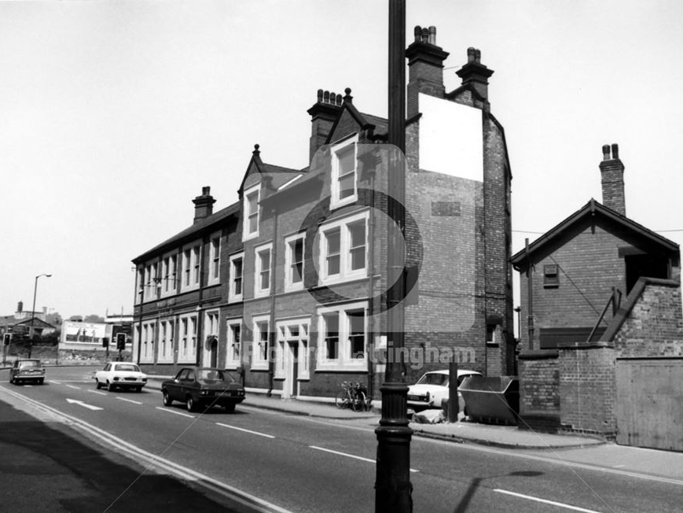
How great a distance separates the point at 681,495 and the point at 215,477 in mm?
6921

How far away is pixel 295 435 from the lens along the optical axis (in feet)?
50.6

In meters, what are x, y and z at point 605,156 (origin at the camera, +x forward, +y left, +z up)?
(26.02, -10.96, 4.16)

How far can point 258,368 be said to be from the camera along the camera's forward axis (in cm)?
3025

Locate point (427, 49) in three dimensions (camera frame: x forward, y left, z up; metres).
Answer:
(25.32, -3.44, 8.27)

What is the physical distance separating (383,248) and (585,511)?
15.4 meters

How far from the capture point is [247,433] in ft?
50.6

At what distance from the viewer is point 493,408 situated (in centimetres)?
1796

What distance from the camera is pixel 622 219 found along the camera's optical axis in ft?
76.3

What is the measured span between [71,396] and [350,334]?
40.2 feet

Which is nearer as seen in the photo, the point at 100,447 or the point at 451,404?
the point at 100,447

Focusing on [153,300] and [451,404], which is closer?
[451,404]

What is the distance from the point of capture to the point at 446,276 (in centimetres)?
2407

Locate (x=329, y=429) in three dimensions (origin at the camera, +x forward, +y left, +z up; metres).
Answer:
(17.55, 0.32, -4.77)

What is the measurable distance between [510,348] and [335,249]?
8445 mm

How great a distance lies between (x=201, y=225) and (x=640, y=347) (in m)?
30.2

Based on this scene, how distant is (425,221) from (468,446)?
11.0m

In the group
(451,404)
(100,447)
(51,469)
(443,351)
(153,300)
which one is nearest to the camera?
(51,469)

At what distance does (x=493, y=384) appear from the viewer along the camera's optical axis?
18041 mm

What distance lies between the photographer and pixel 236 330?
3314 centimetres

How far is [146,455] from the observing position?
11675mm

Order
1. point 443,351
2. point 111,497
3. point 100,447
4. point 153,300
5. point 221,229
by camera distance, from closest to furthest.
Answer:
1. point 111,497
2. point 100,447
3. point 443,351
4. point 221,229
5. point 153,300

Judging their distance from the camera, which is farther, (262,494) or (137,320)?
(137,320)
